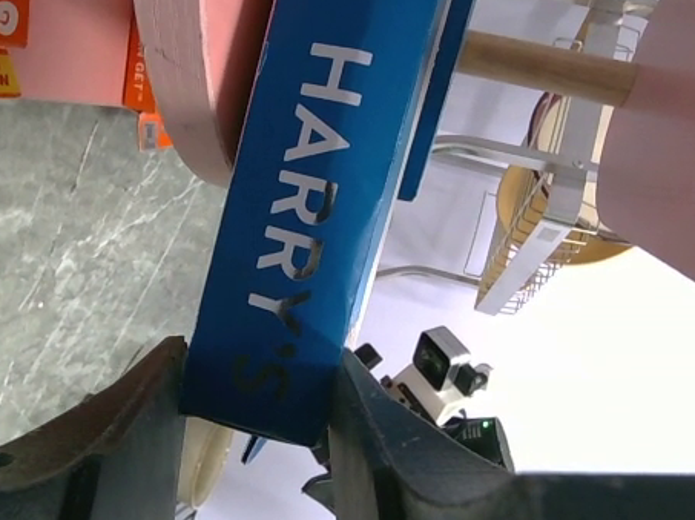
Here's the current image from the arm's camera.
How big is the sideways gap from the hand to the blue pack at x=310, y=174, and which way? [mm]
11 mm to the right.
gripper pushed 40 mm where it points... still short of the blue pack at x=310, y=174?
No.
